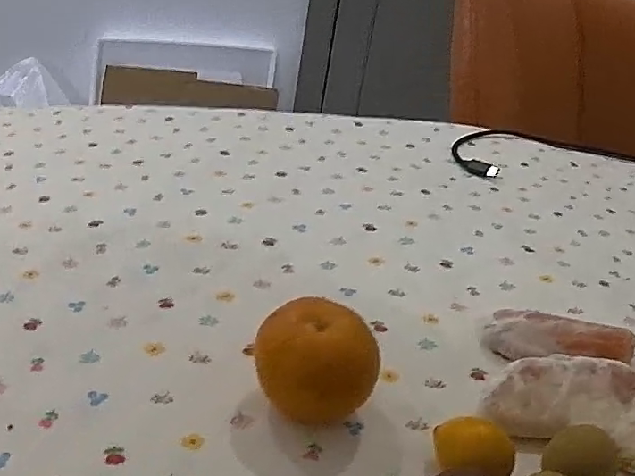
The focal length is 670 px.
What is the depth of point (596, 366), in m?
0.25
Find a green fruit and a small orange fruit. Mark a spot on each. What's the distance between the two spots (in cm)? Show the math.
Green fruit: pixel (580, 453), depth ≈ 20.7 cm
Small orange fruit: pixel (318, 356), depth ≈ 20.7 cm
Offset across the image ≈ 9.1 cm
Depth offset = 20.7 - 20.7 = 0.0 cm
Straight-line distance = √(offset across the image² + depth offset²) = √(9.1² + 0.0²) = 9.1 cm
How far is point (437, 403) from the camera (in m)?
0.25
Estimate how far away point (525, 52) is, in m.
0.61
